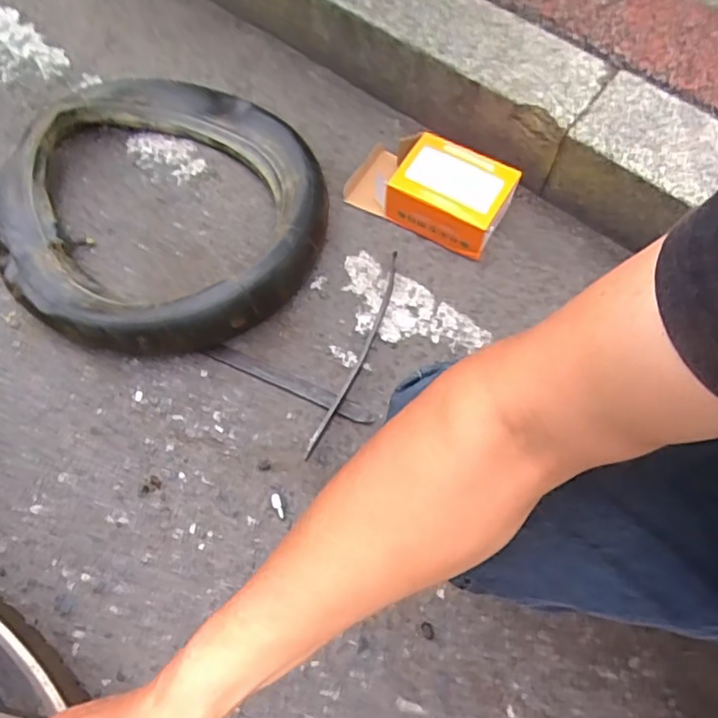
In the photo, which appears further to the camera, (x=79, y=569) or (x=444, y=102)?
(x=444, y=102)

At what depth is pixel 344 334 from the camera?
724 millimetres

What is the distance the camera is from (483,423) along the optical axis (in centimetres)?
28.1

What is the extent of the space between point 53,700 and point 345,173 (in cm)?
68.3

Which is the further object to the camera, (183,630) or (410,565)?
(183,630)

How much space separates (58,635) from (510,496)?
0.514 metres

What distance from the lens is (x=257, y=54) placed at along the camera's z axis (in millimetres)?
935

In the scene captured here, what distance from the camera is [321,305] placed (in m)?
0.743

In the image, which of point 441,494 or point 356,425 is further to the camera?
point 356,425

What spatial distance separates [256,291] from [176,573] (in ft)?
1.012

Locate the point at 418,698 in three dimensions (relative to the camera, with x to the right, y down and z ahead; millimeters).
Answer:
(57, 321, 564)

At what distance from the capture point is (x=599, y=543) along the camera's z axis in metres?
0.341

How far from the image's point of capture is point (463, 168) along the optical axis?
0.752 m

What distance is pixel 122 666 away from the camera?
57.5cm

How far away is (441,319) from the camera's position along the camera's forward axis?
0.730 m

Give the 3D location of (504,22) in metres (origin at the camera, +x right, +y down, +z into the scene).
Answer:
(0.182, -0.421, 0.756)

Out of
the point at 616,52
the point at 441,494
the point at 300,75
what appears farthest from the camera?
the point at 300,75

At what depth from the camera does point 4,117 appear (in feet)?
2.887

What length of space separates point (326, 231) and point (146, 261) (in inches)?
9.39

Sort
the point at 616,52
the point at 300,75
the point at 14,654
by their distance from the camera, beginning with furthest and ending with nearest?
the point at 300,75 → the point at 616,52 → the point at 14,654

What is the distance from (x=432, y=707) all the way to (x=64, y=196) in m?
0.770

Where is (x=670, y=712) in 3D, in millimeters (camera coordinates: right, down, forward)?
(297, 337, 569)

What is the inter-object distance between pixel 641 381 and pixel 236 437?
51.6 cm
